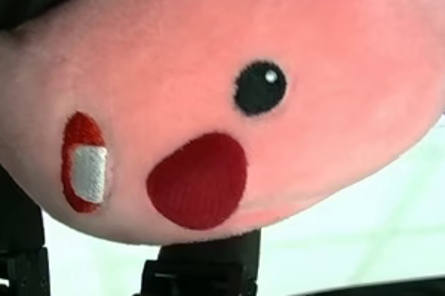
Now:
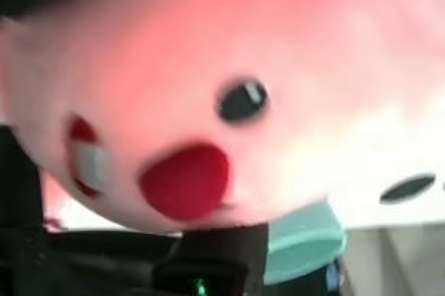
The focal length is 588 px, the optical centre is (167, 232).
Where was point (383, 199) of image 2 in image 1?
out of view
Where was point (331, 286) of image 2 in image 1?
out of view
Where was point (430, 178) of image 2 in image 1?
out of view
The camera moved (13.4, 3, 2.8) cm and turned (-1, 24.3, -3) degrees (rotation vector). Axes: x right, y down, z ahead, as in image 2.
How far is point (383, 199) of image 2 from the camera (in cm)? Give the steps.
Match in image 1: out of view, so can't triangulate
Depth by eye: about 58.8 cm
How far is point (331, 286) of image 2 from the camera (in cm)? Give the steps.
Match in image 1: out of view, so can't triangulate
Depth by eye: about 107.3 cm
